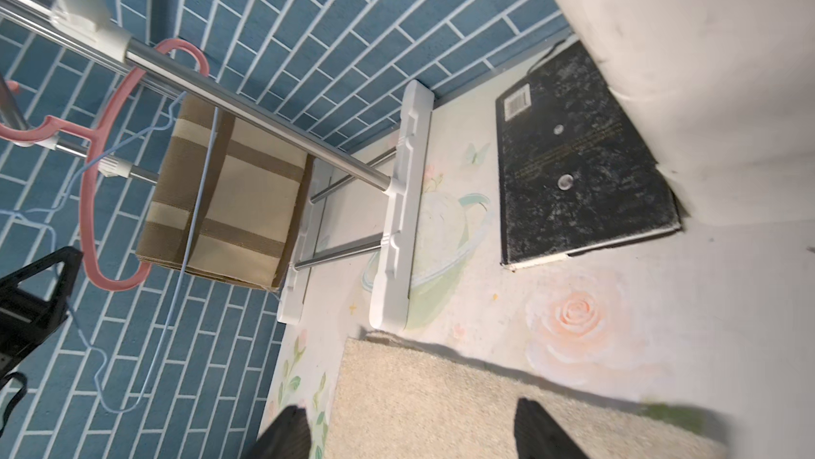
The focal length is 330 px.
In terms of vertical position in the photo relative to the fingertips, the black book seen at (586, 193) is further up.
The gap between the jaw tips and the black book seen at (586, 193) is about 275mm.
